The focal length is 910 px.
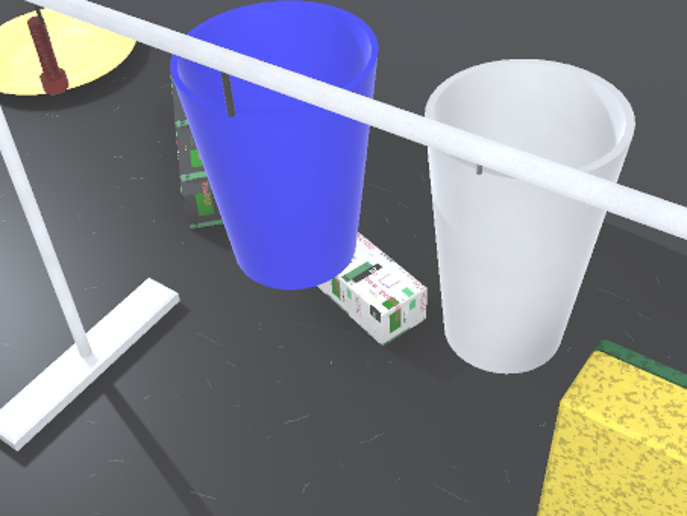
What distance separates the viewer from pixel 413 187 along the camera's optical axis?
0.76 m

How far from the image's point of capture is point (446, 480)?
558mm

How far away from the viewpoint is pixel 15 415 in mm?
592

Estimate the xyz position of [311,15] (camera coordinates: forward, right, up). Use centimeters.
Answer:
(42.3, -1.5, 11.2)

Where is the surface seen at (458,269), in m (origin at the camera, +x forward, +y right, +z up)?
(0.350, 0.044, -0.004)

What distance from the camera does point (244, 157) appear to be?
381 mm

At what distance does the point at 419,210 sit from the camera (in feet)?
2.42

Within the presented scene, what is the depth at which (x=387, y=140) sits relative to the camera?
804mm

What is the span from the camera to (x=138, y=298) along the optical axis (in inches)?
26.12

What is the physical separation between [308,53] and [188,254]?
0.31 meters

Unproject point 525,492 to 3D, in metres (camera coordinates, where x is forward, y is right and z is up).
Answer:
(0.551, 0.109, -0.140)

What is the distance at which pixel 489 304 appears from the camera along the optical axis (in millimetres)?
353

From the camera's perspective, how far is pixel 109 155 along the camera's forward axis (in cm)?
80.9
